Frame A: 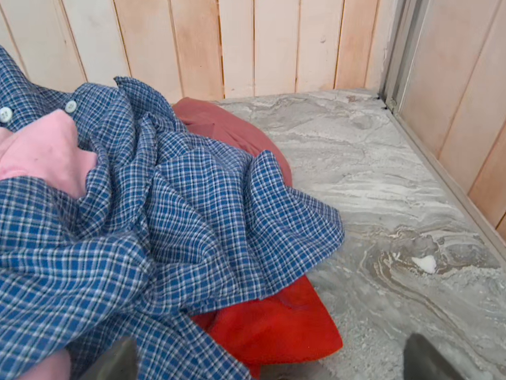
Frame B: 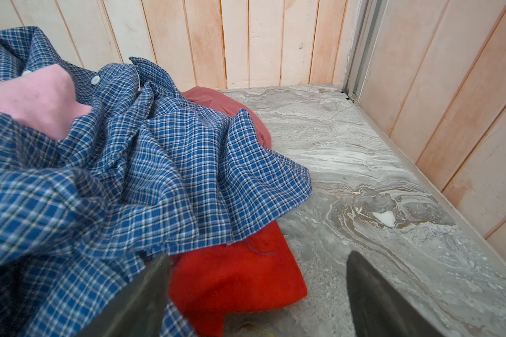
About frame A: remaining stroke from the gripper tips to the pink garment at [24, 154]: 13.9 cm
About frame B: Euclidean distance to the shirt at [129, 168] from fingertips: 13.2 cm
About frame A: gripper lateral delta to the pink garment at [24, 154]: 15.7 cm left
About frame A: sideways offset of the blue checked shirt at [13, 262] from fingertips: 12.3 cm left
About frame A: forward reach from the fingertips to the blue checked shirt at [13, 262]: 6.7 cm
